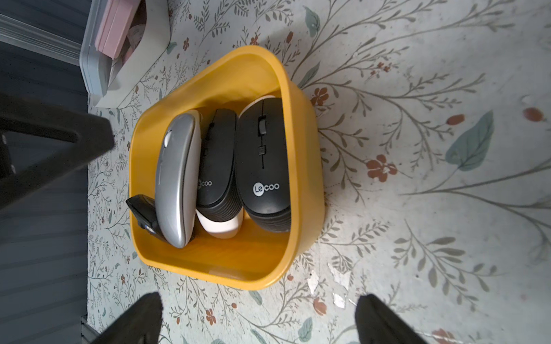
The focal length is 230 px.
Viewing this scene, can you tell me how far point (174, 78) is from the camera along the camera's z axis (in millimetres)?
359

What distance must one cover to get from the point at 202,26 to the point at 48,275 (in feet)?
2.282

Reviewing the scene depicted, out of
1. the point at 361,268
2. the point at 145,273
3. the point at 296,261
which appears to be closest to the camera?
the point at 361,268

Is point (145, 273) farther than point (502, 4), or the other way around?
point (145, 273)

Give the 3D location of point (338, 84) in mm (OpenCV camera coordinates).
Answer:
(52, -68, 196)

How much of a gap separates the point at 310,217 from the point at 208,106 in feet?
0.498

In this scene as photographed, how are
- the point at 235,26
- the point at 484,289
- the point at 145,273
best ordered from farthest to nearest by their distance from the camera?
the point at 145,273, the point at 235,26, the point at 484,289

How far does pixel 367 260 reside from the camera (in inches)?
6.92

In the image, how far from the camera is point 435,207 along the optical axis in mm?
154

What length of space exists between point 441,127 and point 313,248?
12.5 centimetres

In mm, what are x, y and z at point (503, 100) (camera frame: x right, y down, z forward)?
(128, -37, 138)

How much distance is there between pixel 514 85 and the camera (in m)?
0.136

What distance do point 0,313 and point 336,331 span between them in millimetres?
762

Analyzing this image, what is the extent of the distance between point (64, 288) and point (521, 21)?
35.52 inches

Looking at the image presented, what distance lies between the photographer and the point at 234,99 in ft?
0.739

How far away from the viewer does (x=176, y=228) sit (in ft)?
0.601

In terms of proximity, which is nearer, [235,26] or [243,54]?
[243,54]

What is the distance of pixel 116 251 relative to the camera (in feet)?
1.550

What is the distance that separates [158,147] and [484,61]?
0.324 metres

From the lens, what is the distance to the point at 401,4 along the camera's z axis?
6.74 inches

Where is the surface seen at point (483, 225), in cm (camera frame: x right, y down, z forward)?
(11.9, 2.9, 14.0)

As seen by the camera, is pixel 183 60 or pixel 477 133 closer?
pixel 477 133

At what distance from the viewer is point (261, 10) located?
252 millimetres
